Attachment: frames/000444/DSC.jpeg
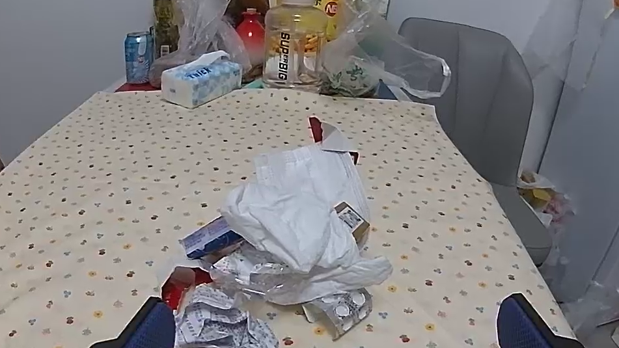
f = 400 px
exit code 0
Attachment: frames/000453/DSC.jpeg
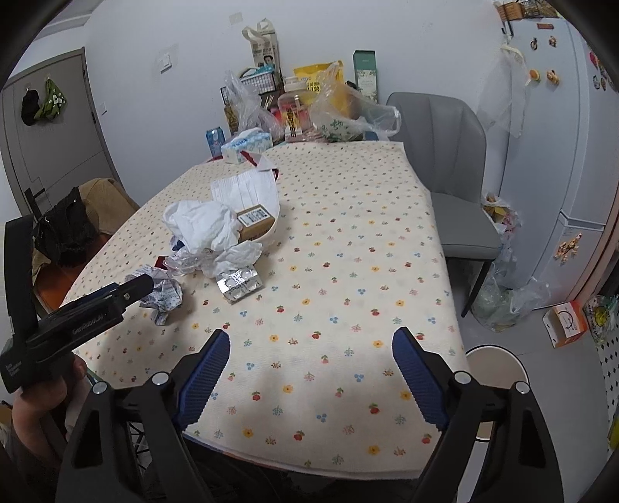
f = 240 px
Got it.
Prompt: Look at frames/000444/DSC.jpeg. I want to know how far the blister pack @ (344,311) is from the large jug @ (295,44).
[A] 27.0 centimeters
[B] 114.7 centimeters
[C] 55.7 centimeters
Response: [C]

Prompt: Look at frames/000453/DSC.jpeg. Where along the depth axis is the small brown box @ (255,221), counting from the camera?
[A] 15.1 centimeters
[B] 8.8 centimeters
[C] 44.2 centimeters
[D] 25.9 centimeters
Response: [D]

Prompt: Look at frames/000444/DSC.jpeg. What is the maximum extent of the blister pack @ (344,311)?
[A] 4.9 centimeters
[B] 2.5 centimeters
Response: [A]

